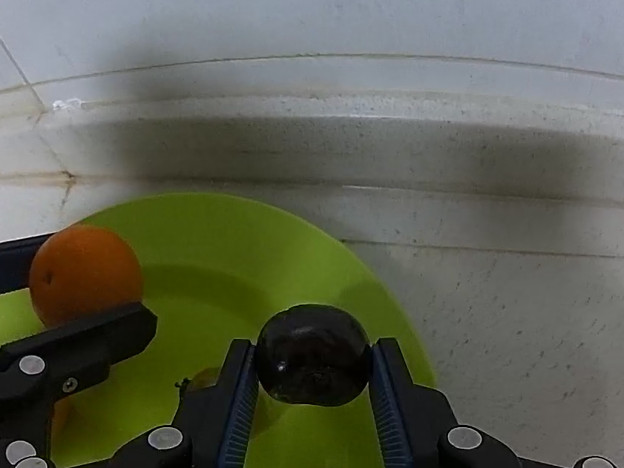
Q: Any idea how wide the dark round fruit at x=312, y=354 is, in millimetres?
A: 30 millimetres
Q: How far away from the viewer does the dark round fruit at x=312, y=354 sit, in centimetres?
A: 11.0 centimetres
